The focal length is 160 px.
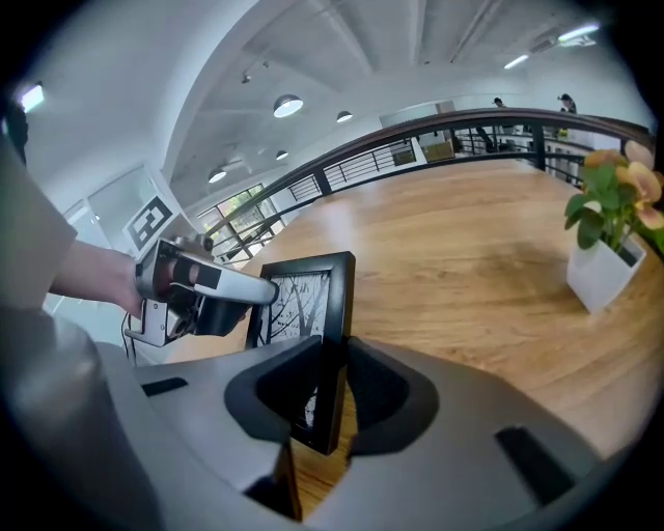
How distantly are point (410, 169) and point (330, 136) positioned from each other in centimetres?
557.9

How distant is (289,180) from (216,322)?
1.024 metres

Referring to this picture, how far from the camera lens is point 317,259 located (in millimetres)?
133

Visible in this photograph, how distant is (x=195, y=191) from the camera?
10.880ft

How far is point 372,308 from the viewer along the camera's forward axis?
0.551 ft

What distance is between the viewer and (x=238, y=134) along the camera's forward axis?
3.084 m

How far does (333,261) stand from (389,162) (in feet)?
19.952

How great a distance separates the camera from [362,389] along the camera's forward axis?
0.273 feet

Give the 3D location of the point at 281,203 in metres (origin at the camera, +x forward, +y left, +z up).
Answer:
(6.233, 2.214, 2.431)

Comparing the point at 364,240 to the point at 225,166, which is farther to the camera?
the point at 225,166

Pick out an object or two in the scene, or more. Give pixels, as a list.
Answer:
- white pot (605, 273)

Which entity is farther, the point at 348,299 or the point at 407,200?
the point at 407,200

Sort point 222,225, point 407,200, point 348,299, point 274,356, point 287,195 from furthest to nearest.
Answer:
1. point 287,195
2. point 222,225
3. point 407,200
4. point 348,299
5. point 274,356

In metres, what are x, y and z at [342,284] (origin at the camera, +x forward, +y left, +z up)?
(0.118, -0.007, -0.018)

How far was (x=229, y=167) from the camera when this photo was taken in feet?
11.904

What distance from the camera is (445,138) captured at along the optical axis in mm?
3672

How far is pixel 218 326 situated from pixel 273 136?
5.934m

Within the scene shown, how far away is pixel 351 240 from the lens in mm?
312
